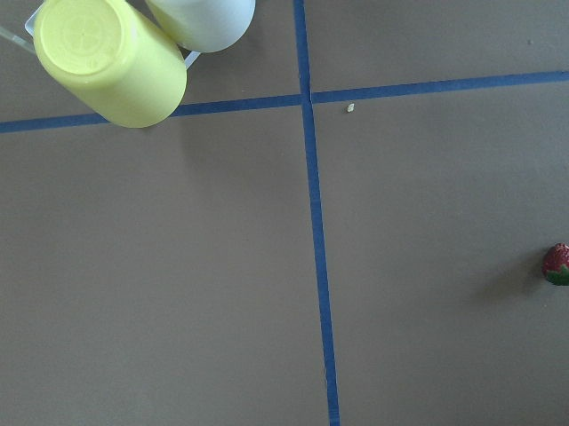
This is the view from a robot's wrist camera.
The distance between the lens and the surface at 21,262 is 38.1 centimeters.
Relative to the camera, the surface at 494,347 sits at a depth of 38.1 centimeters.
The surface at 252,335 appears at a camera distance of 38.2 centimeters.
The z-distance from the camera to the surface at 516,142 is 37.3 centimeters.
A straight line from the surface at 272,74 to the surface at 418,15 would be 14.0 centimeters long.
